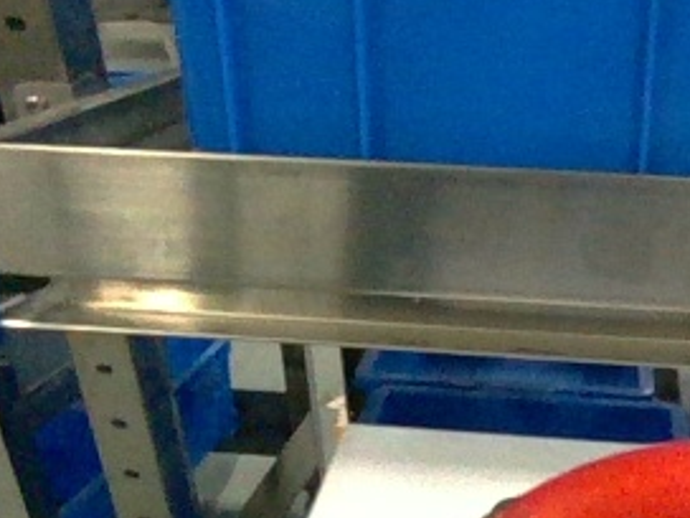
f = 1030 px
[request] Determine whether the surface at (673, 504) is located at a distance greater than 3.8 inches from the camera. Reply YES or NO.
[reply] NO.
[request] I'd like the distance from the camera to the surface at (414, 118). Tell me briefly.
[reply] Approximately 20.1 inches.
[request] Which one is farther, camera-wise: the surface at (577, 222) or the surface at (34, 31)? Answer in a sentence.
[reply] The surface at (34, 31) sits farther back.
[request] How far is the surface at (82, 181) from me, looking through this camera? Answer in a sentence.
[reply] The depth is 21.3 inches.
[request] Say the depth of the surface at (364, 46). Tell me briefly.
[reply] 19.7 inches from the camera.
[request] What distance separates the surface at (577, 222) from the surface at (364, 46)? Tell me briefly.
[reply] roughly 5.0 inches
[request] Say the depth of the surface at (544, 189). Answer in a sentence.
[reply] The depth is 18.9 inches.
